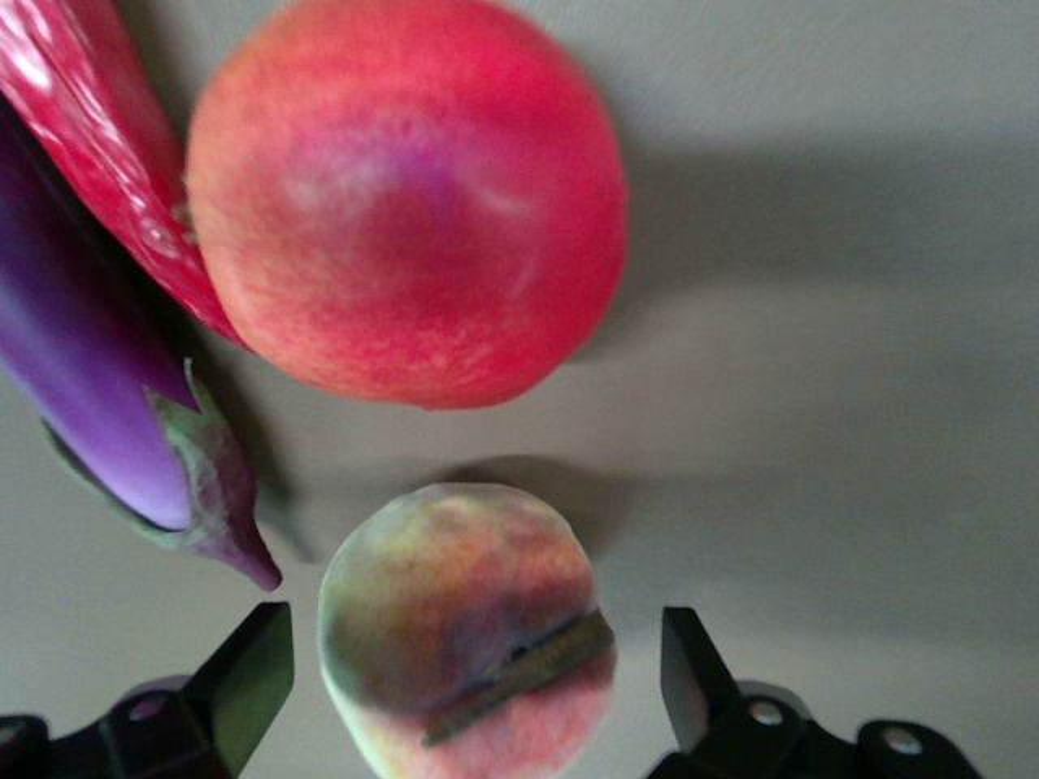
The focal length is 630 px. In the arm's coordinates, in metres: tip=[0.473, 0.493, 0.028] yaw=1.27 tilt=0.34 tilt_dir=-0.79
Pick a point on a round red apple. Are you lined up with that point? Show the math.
Round red apple: pixel (406, 177)
Spot straight below the gripper: (482, 620)
Error right in the image ~ 0.001 m
Error up in the image ~ 0.112 m
Image right, in the arm's axes = (cos(yaw), sin(yaw)) = (cos(1.27), sin(1.27)) = (0.296, 0.955)
Image up, in the arm's axes = (-sin(yaw), cos(yaw)) = (-0.955, 0.296)
Move = error right * image right + error up * image up = 0.001 * (0.296, 0.955) + 0.112 * (-0.955, 0.296) = (-0.107, 0.034) m
Target = tip + move = (0.473, 0.493) + (-0.107, 0.034) = (0.366, 0.527) m
Distance to move = sqrt((-0.107)**2 + 0.034**2) = 0.112 m
Lined up (within 0.02 m)? 0.112 >= 0.02, so no
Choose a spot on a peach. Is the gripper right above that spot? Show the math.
Peach: pixel (460, 575)
Spot straight below the gripper: (482, 620)
Error right in the image ~ -0.001 m
Error up in the image ~ 0.026 m
Image right, in the arm's axes = (cos(yaw), sin(yaw)) = (cos(1.27), sin(1.27)) = (0.296, 0.955)
Image up, in the arm's axes = (-sin(yaw), cos(yaw)) = (-0.955, 0.296)
Move = error right * image right + error up * image up = -0.001 * (0.296, 0.955) + 0.026 * (-0.955, 0.296) = (-0.025, 0.007) m
Target = tip + move = (0.473, 0.493) + (-0.025, 0.007) = (0.448, 0.500) m
Distance to move = sqrt((-0.025)**2 + 0.007**2) = 0.026 m
Lined up (within 0.02 m)? 0.026 >= 0.02, so no
